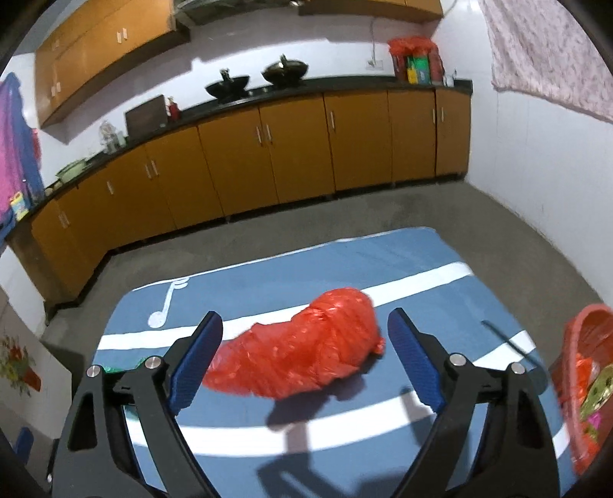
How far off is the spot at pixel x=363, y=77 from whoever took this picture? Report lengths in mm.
1503 millimeters
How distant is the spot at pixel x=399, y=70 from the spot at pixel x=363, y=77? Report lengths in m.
0.312 meters
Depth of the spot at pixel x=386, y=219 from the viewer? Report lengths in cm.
128.9 centimeters
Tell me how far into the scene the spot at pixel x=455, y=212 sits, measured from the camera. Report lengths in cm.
124.1 centimeters
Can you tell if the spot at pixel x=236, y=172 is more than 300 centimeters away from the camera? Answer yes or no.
no
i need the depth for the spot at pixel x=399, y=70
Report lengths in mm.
1386 millimeters
